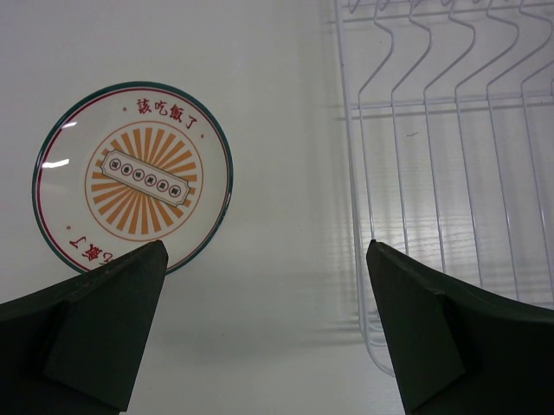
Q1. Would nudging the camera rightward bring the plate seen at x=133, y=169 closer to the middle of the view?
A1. no

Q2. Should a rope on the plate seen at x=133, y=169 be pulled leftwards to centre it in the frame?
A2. no

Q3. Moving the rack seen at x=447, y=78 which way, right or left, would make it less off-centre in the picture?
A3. left

